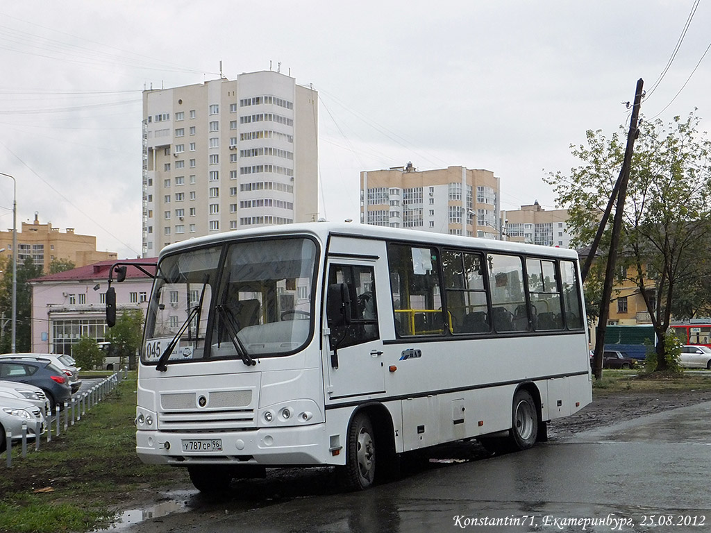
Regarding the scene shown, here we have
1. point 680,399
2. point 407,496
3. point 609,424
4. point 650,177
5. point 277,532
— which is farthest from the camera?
point 650,177

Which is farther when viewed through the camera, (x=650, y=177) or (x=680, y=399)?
(x=650, y=177)

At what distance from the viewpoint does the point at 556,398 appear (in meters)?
14.6

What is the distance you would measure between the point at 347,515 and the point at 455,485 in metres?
1.91

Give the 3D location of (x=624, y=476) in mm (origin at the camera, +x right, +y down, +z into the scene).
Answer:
(2893, 2258, 10070)

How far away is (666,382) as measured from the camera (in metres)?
33.8

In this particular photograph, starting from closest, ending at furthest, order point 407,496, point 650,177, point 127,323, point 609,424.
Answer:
point 407,496 < point 609,424 < point 650,177 < point 127,323

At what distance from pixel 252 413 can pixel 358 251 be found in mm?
2163

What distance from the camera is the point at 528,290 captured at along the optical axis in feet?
45.6

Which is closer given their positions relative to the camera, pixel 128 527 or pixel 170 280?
pixel 128 527

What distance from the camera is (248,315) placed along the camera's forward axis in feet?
31.3

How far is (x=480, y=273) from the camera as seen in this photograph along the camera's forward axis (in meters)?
12.7

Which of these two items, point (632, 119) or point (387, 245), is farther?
point (632, 119)

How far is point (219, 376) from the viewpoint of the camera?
30.8 ft

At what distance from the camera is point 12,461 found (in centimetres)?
1376

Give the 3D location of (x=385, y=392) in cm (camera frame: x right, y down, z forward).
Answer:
(33, 139, 1032)

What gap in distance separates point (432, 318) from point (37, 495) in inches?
197

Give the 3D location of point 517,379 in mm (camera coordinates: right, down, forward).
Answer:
(2319, 1624, 13398)

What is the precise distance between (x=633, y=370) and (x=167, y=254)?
44.9m

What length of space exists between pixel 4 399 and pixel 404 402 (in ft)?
28.2

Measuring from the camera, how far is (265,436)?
9.12 m

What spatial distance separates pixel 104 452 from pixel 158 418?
5300 millimetres

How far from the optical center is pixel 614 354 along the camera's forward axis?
199ft
